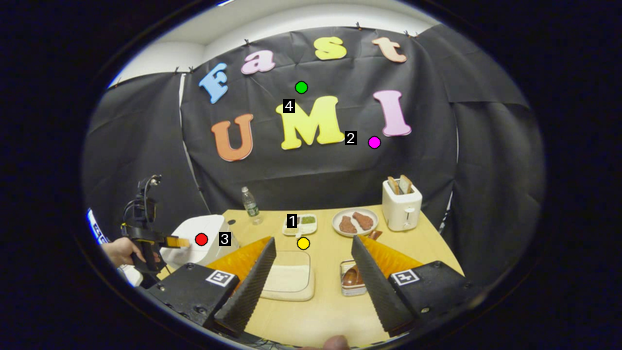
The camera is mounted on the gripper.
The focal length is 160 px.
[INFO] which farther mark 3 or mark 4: mark 4
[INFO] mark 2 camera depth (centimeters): 78.2
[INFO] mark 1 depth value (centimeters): 57.4
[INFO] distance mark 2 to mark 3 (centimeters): 91.6
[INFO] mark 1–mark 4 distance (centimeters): 93.1
